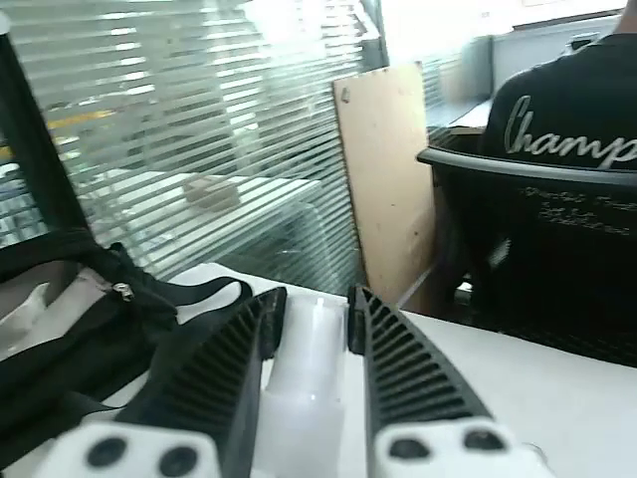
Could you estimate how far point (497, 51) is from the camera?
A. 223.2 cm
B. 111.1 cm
A
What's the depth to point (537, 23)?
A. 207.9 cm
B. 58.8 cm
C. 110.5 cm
A
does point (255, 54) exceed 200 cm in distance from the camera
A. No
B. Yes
A
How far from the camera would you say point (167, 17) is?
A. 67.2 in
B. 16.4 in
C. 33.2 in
C
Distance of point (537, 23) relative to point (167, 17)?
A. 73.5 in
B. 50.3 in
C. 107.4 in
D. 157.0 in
A
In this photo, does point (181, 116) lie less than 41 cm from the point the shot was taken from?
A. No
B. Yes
A
